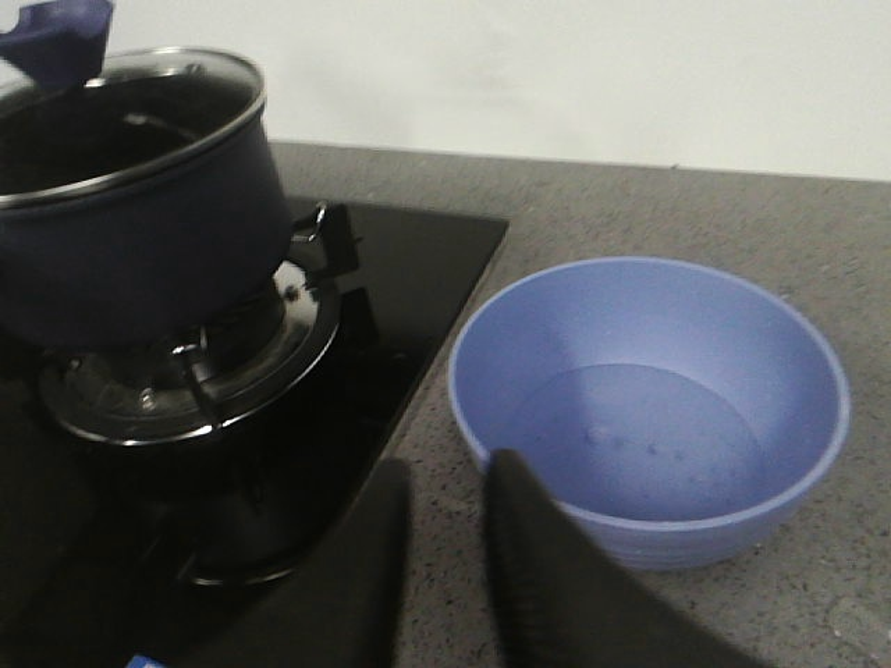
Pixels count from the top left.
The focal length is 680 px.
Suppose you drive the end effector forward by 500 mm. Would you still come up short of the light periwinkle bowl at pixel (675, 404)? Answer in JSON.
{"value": false}
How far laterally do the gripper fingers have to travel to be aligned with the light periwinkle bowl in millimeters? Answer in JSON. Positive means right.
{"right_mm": 108}
